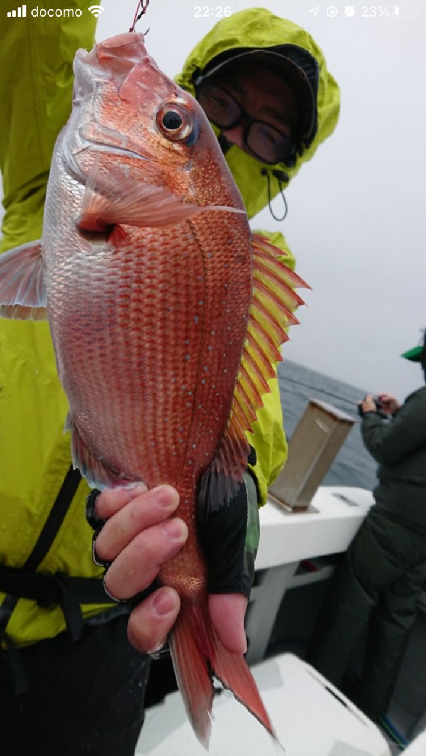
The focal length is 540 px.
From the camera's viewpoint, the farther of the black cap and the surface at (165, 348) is the black cap.
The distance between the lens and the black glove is 35.7 centimeters.
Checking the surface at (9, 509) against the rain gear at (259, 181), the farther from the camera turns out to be the rain gear at (259, 181).
